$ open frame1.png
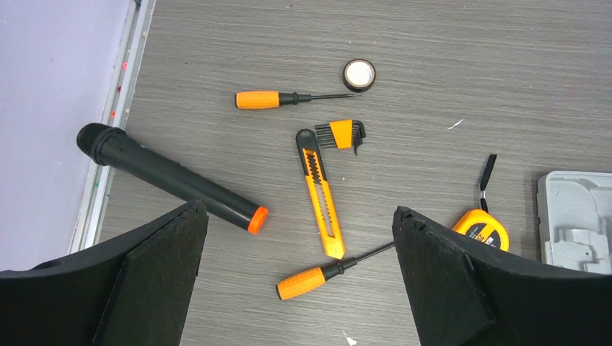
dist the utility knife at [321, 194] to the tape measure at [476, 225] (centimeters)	17.9
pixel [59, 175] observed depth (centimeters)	39.1
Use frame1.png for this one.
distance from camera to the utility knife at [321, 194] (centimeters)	37.3
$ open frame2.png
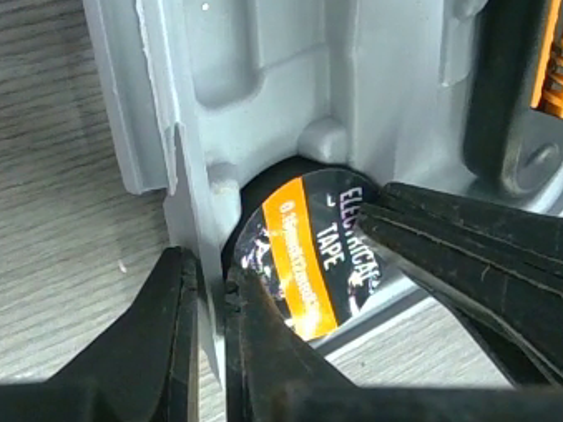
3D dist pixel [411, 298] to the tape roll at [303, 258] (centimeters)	4.4
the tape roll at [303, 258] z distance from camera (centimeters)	15.7
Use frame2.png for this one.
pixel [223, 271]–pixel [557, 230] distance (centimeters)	6.3
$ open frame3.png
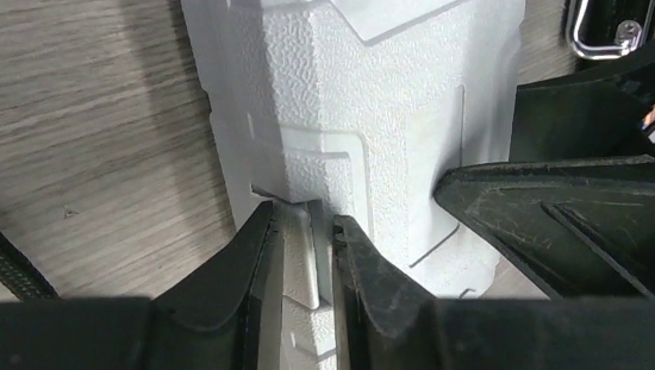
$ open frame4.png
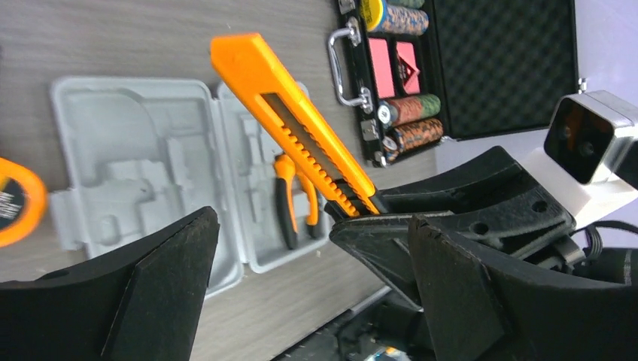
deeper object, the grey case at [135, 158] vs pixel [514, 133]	pixel [514, 133]
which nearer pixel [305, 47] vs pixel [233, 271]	pixel [233, 271]
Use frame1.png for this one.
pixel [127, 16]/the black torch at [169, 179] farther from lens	pixel [127, 16]
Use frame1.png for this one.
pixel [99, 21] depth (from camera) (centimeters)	43.1
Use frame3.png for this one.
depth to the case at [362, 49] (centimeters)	13.2
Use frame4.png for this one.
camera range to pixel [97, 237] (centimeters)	25.5
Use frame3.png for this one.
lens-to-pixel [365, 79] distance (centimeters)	13.7
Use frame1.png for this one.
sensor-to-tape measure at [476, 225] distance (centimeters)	35.1
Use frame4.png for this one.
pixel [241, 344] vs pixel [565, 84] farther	pixel [565, 84]
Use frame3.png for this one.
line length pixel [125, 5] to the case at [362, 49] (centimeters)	6.4
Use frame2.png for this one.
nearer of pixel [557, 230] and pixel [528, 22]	pixel [557, 230]
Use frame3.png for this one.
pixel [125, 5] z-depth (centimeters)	13.2
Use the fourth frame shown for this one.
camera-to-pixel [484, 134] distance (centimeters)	59.2
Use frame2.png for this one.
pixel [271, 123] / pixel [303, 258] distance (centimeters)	3.1
